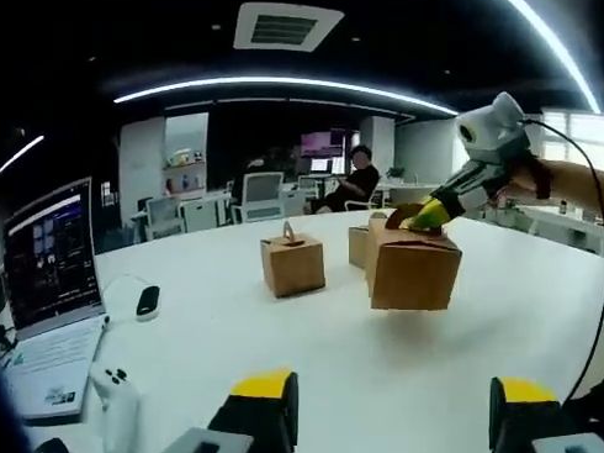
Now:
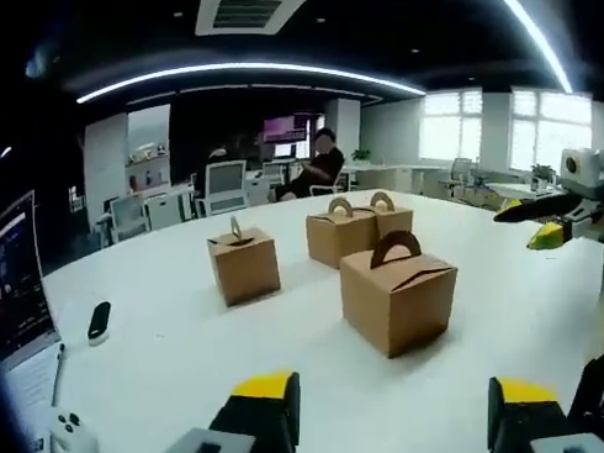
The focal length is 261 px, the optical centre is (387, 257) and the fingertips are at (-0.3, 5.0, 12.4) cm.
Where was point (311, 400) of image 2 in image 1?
[338, 391]
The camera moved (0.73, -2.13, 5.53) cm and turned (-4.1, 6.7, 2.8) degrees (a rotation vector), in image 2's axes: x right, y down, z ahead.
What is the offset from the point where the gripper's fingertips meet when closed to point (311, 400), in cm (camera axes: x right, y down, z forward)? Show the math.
In image 1: (338, 391)
Lens distortion: too large to triangulate
Estimated depth ≈ 20.3 cm
Right of the camera ≈ -6.9 cm
Down from the camera ≈ 12.9 cm
Offset = (right, down, depth) - fingertips = (-6.9, 12.9, 20.3) - (-0.3, 5.0, 12.4) = (-6.6, 7.9, 7.9) cm
Between the fingers? no
